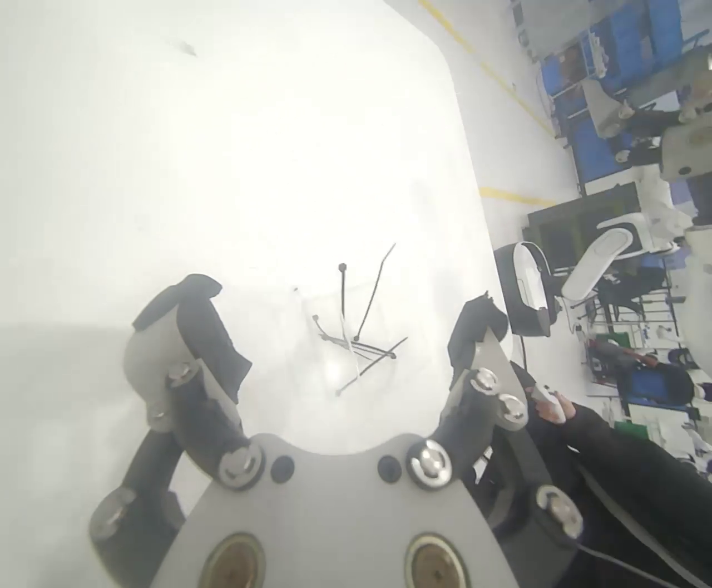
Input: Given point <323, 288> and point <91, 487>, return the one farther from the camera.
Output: Point <323, 288>, it's more distant.
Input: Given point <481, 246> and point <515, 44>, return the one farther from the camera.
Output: Point <515, 44>, it's more distant.
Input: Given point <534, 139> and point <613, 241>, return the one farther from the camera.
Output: Point <534, 139>, it's more distant.
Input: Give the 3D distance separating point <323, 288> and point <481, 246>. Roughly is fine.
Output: That's roughly 361 mm.
